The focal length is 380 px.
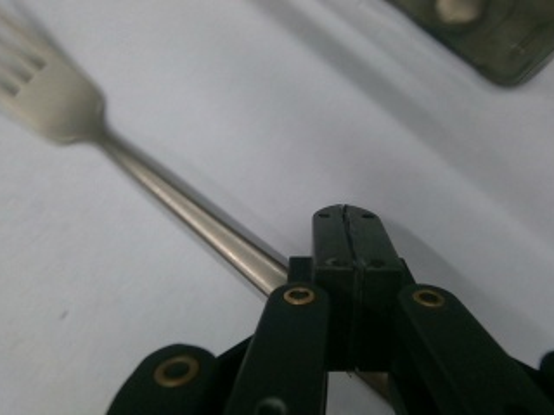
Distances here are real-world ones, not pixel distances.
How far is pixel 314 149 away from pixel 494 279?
0.07 m

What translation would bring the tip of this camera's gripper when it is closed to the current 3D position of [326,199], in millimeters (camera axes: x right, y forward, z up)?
(-2, 4, 9)

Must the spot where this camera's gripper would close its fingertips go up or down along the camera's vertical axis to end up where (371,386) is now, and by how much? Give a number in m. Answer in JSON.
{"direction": "down", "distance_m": 0.036}

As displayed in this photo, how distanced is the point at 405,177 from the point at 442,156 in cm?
1.4

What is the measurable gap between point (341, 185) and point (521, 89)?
0.07 m

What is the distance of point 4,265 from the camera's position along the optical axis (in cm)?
11.4

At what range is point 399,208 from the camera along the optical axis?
11.3 centimetres

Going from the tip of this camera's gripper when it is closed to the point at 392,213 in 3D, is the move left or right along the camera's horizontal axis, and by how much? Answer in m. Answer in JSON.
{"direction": "right", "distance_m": 0.018}

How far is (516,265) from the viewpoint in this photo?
0.355 ft

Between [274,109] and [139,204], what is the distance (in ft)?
0.17

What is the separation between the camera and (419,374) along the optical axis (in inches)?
2.30

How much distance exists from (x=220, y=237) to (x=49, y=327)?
0.175 feet

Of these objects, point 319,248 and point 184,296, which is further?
point 184,296

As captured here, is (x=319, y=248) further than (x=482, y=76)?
No

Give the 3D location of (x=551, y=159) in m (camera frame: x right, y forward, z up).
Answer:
(0.087, 0.113, 0.015)

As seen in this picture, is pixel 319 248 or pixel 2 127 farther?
pixel 2 127

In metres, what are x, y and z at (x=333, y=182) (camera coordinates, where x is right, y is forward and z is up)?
(0.018, 0.115, 0.008)

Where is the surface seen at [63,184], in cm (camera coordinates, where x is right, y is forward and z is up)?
(-6.4, 11.7, 0.7)

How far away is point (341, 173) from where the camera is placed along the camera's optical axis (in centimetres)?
11.6

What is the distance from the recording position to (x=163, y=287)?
0.11m

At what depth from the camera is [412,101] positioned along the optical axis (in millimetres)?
119

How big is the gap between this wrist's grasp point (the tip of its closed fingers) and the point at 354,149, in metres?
0.03

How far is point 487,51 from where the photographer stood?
10.9cm

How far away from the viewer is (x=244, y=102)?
120 mm

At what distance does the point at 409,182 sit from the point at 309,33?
0.195ft
